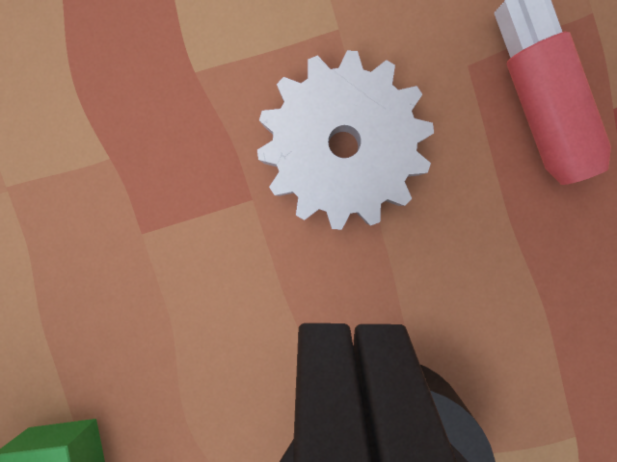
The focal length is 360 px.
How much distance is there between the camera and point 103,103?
118mm

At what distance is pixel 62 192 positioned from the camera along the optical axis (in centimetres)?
12.1

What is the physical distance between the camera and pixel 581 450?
11.9 centimetres

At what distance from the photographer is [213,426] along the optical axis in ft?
0.407

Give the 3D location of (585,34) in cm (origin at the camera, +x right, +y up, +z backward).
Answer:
(8.5, 6.1, -11.0)

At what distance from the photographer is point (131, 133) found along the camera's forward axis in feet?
0.388

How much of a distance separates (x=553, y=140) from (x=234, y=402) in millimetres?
130

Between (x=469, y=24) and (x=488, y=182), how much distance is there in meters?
0.049

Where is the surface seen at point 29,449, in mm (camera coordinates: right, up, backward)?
(-87, -68, -112)

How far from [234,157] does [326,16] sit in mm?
53

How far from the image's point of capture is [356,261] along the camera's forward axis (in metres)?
0.118

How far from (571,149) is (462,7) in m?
0.055

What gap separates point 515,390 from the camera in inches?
4.67

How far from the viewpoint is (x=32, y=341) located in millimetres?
125

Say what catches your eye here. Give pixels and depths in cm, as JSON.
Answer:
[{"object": "gear", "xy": [357, 115], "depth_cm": 10.5}, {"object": "plug", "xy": [553, 91], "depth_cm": 9.9}]
